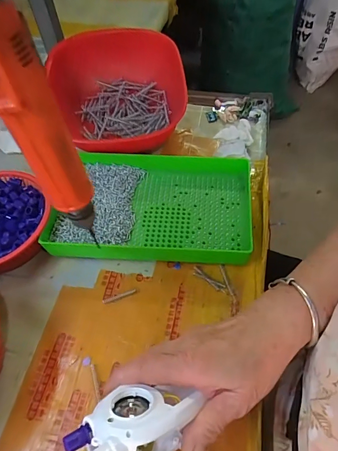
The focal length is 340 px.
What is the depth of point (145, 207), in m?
0.415
